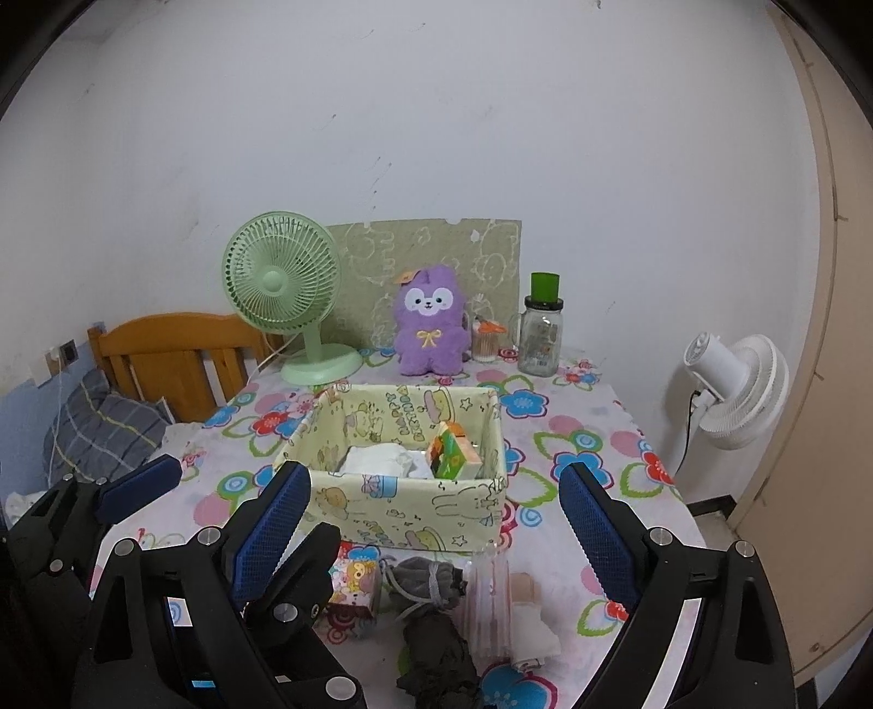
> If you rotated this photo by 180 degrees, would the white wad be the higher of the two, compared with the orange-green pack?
yes
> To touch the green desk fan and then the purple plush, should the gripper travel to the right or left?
right
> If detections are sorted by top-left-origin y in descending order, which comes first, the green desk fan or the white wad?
the white wad
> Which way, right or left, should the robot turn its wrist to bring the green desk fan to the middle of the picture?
left
